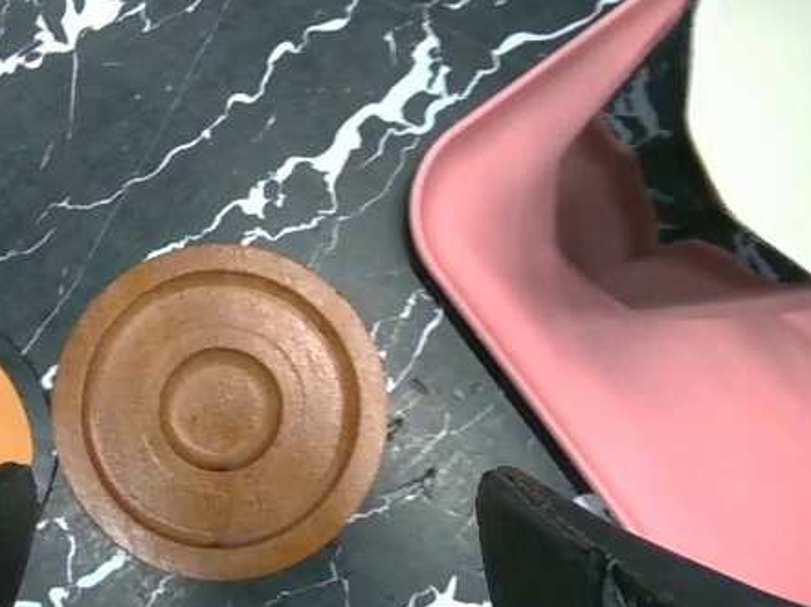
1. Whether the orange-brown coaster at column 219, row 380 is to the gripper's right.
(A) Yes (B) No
B
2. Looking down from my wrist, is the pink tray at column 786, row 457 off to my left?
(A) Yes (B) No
B
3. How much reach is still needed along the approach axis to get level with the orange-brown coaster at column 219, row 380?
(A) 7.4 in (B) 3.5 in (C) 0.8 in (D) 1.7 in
B
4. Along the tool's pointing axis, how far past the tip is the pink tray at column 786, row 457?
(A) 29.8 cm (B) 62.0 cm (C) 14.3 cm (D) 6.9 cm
D
